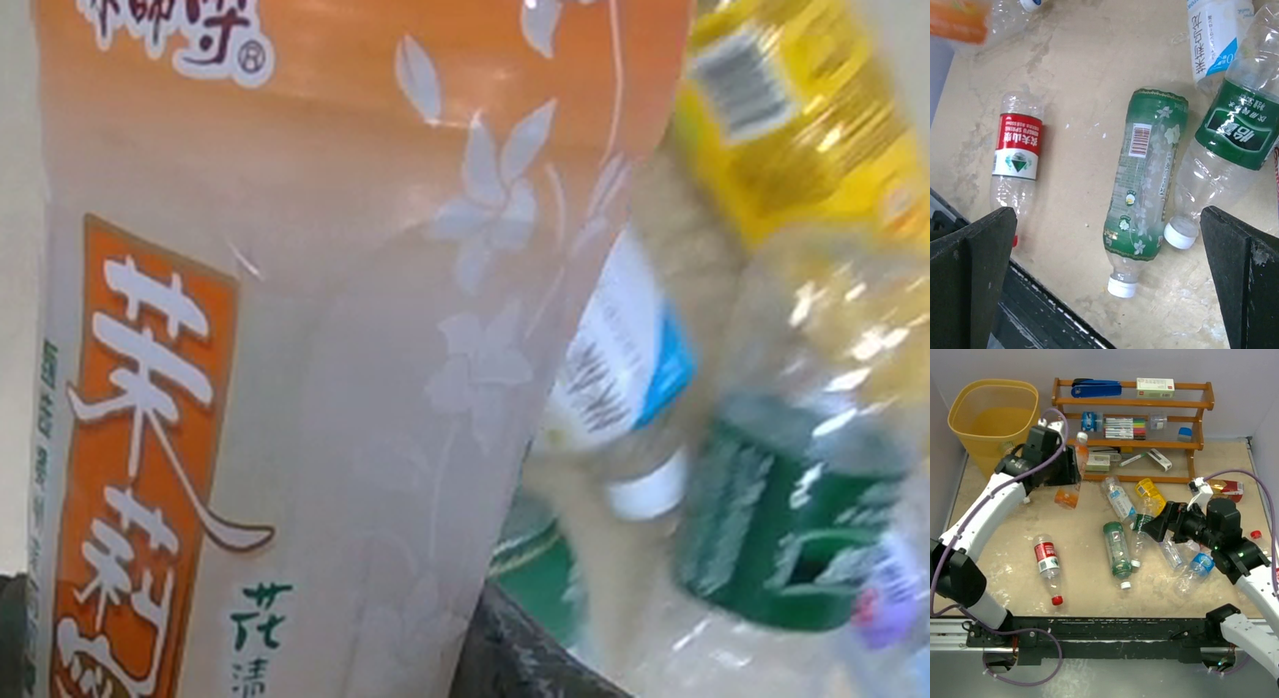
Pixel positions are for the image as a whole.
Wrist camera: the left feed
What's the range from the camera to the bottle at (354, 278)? approximately 9.6 centimeters
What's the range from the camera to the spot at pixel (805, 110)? approximately 38.1 centimeters
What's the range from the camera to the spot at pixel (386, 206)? approximately 9.4 centimeters
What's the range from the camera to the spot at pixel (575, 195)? approximately 10.1 centimeters
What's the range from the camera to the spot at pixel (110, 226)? approximately 9.9 centimeters
